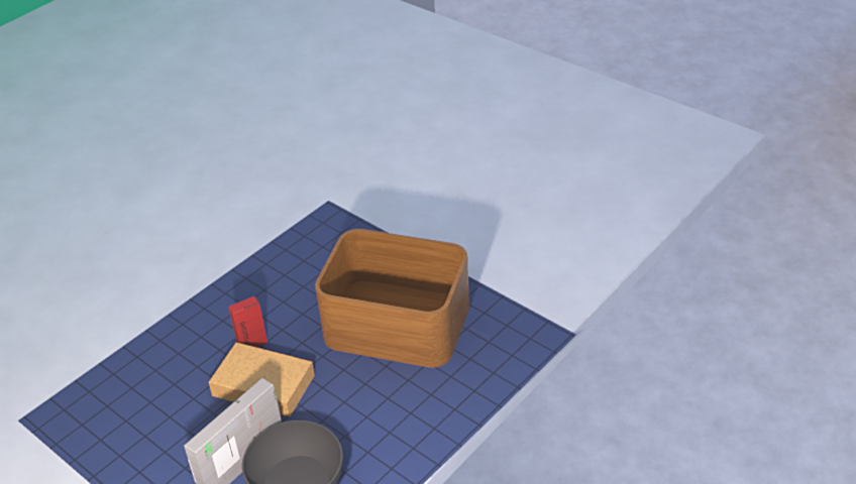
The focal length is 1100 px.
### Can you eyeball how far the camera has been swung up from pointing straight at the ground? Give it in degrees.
49

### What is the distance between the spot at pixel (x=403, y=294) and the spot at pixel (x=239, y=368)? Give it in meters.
0.206

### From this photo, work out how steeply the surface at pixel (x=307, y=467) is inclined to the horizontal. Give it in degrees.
0

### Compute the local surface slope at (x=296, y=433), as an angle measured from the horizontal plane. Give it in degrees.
73

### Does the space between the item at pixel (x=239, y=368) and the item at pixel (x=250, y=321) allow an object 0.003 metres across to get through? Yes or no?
Yes.

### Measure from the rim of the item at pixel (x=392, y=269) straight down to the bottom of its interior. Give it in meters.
0.074

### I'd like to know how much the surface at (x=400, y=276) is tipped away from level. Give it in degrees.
90

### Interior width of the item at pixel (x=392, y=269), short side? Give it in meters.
0.103

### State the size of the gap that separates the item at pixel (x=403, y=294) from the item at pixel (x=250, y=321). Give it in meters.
0.060

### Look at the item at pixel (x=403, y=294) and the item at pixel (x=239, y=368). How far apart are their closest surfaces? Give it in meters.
0.041

